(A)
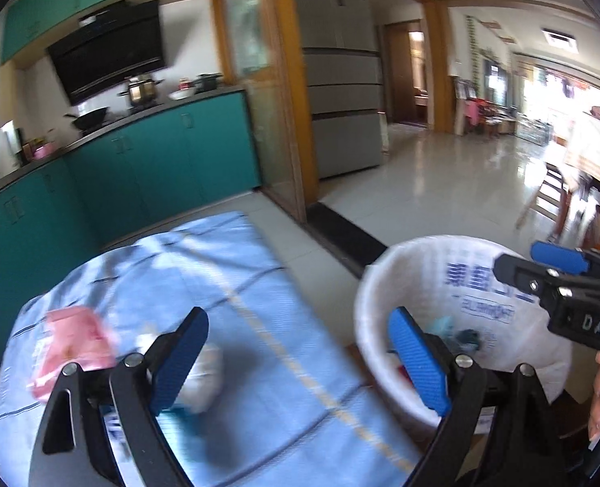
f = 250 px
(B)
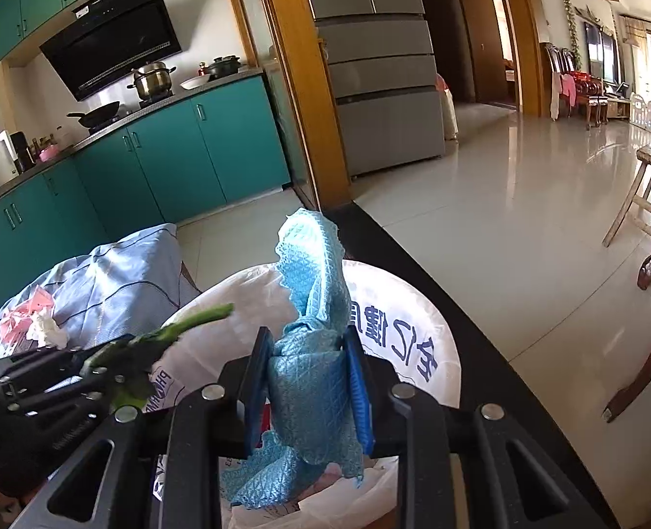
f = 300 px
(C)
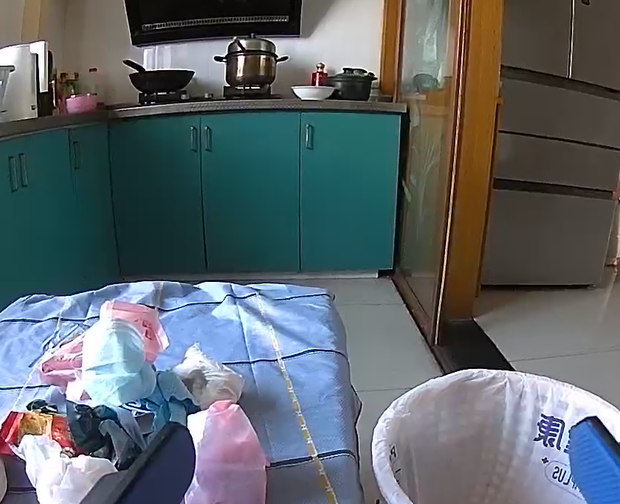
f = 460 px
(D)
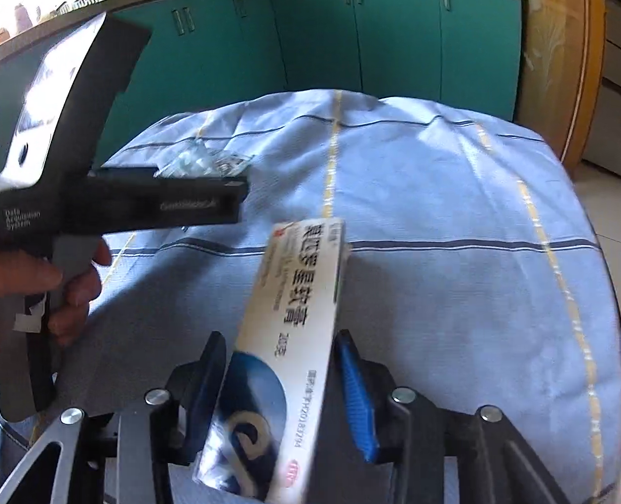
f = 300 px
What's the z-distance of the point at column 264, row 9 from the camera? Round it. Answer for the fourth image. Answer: approximately 1.1 meters
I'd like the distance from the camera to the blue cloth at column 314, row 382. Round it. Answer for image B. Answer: approximately 0.1 meters
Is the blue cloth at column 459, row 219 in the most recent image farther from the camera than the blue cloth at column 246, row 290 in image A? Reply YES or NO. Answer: NO
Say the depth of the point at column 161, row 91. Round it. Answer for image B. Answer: approximately 1.5 meters
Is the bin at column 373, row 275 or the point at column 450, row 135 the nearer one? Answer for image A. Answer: the bin at column 373, row 275
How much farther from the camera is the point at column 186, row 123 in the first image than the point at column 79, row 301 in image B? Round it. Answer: 1.0 meters
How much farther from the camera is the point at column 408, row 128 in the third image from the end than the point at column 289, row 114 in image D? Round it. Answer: 1.4 meters
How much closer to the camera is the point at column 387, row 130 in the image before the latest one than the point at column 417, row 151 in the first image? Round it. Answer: 0.5 meters
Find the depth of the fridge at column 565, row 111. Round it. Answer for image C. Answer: approximately 1.7 meters
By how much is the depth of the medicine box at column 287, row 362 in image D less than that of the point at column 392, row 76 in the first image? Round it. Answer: 3.5 meters
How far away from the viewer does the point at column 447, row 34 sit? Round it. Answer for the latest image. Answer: approximately 1.1 meters
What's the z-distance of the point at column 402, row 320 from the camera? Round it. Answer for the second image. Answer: approximately 0.3 meters
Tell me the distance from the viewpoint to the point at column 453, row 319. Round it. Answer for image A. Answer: approximately 0.3 meters
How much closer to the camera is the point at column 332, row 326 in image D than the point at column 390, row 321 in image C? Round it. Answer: 1.6 meters
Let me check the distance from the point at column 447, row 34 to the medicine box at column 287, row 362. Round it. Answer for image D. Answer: approximately 1.6 meters
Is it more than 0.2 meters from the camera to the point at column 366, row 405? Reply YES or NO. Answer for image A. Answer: NO
